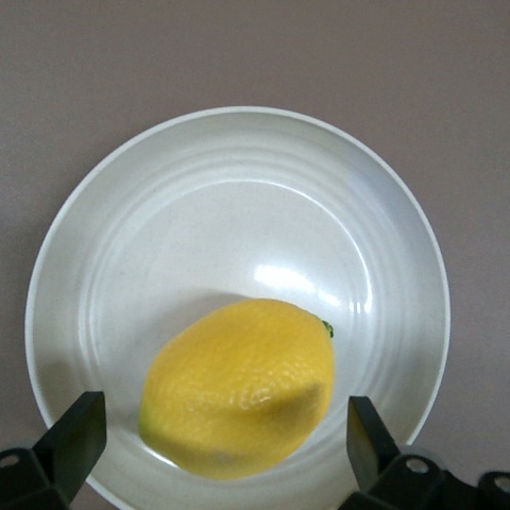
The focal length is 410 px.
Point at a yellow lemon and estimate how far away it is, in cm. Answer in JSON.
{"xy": [239, 388], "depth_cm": 14.5}
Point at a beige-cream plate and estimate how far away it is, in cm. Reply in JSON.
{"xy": [228, 191], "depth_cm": 20.3}
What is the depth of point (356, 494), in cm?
8.8
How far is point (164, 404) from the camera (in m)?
0.148
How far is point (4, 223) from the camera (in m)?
0.189
